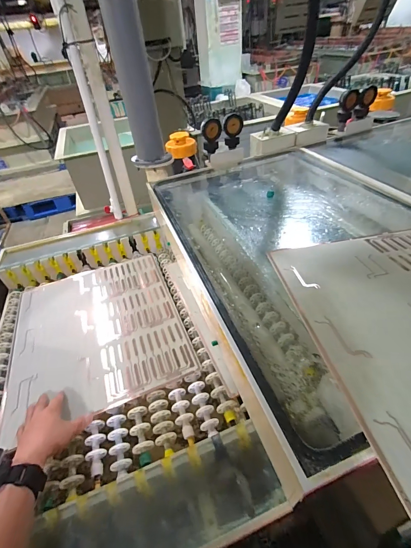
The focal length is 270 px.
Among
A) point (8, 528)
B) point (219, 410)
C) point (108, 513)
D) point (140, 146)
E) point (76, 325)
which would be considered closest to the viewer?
point (8, 528)

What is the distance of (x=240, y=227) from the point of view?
2.363ft

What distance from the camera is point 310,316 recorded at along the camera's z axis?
43.6 cm

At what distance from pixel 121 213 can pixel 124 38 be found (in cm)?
54.6

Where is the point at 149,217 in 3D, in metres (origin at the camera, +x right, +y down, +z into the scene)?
(-0.223, -0.226, 1.066)

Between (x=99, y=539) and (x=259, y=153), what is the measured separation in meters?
1.20

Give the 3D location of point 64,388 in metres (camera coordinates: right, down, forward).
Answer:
(-0.316, 0.258, 0.600)

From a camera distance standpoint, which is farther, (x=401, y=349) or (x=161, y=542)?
(x=161, y=542)

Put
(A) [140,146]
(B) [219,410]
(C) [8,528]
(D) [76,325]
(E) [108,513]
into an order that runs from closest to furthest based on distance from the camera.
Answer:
(C) [8,528] → (E) [108,513] → (B) [219,410] → (D) [76,325] → (A) [140,146]

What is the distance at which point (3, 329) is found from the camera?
77.6 cm

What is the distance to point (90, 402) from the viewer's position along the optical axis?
0.58 metres

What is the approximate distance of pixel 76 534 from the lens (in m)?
0.39

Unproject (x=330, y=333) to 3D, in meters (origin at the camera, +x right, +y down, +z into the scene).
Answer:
(0.186, 0.089, 0.399)

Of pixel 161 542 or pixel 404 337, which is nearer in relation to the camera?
pixel 404 337

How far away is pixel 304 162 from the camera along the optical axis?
1.02 m

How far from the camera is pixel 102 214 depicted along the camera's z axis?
87.85 inches

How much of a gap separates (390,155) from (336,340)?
115.2 cm

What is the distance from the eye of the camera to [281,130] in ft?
3.58

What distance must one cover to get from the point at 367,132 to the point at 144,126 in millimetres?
963

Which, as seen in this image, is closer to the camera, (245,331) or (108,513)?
(108,513)

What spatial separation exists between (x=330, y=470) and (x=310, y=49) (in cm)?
110.7

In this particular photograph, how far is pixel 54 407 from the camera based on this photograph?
20.52 inches

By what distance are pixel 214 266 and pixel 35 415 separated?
545 millimetres
